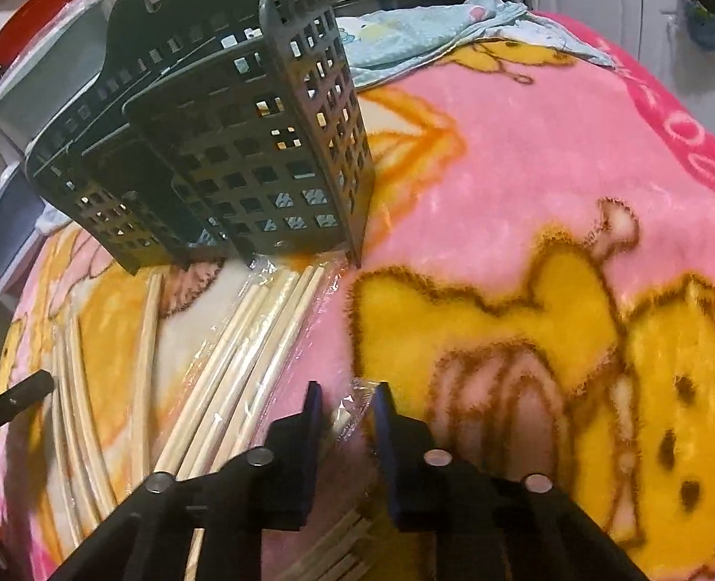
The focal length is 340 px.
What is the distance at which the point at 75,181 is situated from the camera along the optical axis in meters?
0.120

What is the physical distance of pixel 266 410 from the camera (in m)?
0.128

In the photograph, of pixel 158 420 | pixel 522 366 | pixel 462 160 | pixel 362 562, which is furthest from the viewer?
pixel 462 160

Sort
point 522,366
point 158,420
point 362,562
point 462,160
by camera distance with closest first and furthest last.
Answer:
1. point 362,562
2. point 522,366
3. point 158,420
4. point 462,160

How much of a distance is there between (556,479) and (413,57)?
32.1 cm

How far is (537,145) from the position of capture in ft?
0.543

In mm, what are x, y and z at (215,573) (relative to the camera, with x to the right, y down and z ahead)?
(-25, 50, 40)

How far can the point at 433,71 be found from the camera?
239mm

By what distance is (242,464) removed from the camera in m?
0.073

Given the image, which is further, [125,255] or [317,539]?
[125,255]

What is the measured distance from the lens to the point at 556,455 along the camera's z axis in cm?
9.3

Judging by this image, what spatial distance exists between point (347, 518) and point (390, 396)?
0.157 ft

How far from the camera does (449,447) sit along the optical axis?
0.345ft

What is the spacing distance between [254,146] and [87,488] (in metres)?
0.208

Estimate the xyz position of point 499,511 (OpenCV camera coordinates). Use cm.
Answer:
(3.4, 5.0, 6.0)

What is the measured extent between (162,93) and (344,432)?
136 millimetres

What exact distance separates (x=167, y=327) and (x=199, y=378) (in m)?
0.046

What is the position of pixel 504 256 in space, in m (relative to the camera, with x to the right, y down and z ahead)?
(0.063, -0.015, 0.134)

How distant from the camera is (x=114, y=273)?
0.692ft

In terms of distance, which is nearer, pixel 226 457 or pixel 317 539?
pixel 317 539

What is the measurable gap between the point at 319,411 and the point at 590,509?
107 mm

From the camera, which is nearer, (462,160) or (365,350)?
(365,350)

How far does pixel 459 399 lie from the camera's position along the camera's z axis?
113mm
